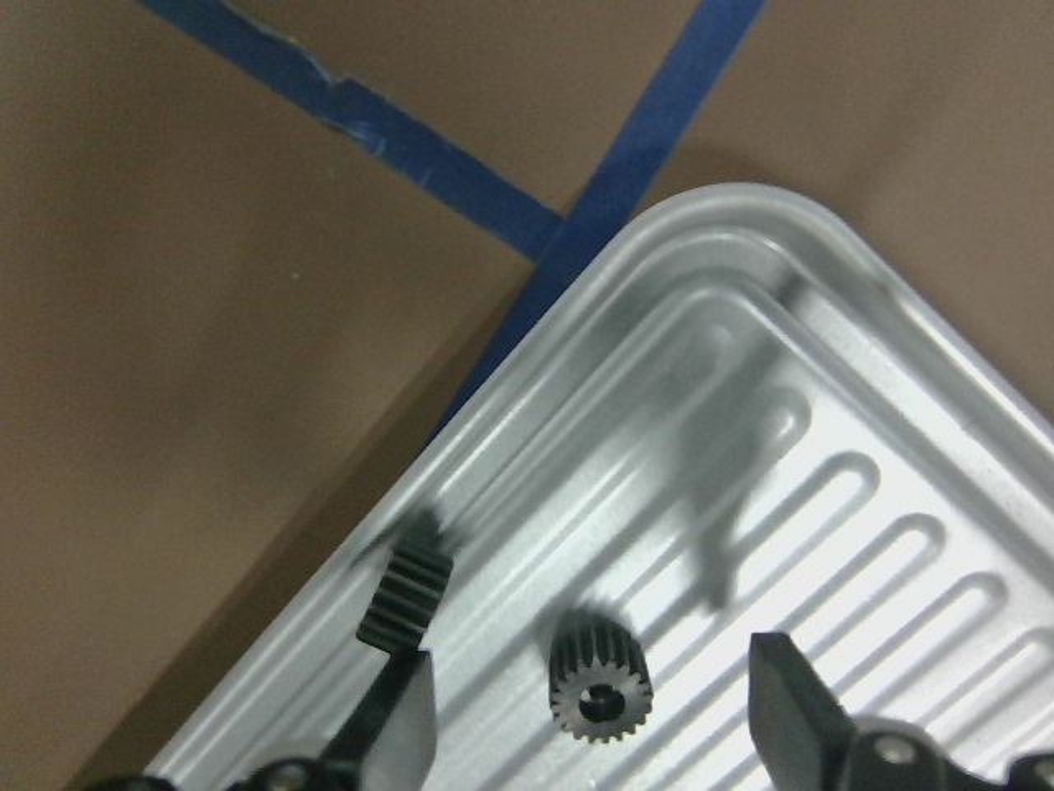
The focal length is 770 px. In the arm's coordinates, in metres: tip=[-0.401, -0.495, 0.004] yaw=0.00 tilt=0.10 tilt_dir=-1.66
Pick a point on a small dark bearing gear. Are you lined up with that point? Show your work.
Small dark bearing gear: pixel (603, 699)
Where the gripper would land: (586, 671)
Offset right in the image ≈ 0.004 m
Offset up in the image ≈ -0.007 m
Image right, in the arm's axes = (cos(yaw), sin(yaw)) = (cos(0.00), sin(0.00)) = (1.000, 0.000)
Image up, in the arm's axes = (-sin(yaw), cos(yaw)) = (0.000, 1.000)
Move = offset right × image right + offset up × image up = 0.004 × (1.000, 0.000) + (-0.007) × (0.000, 1.000) = (0.004, -0.007) m
Goal = tip + move = (-0.401, -0.495) + (0.004, -0.007) = (-0.397, -0.502) m
Length of the move = √(0.004² + (-0.007)²) = 0.008 m
Lined up (within 0.02 m)? 0.008 < 0.02, so yes
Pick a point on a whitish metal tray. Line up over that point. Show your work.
Whitish metal tray: pixel (858, 330)
Where the gripper would land: (586, 671)
Offset right in the image ≈ 0.053 m
Offset up in the image ≈ 0.070 m
Image right, in the arm's axes = (cos(yaw), sin(yaw)) = (cos(0.00), sin(0.00)) = (1.000, 0.000)
Image up, in the arm's axes = (-sin(yaw), cos(yaw)) = (0.000, 1.000)
Move = offset right × image right + offset up × image up = 0.053 × (1.000, 0.000) + 0.070 × (0.000, 1.000) = (0.053, 0.070) m
Goal = tip + move = (-0.401, -0.495) + (0.053, 0.070) = (-0.348, -0.425) m
Length of the move = √(0.053² + 0.070²) = 0.088 m
Lined up before the move (within 0.02 m)? 0.088 ≥ 0.02, so no
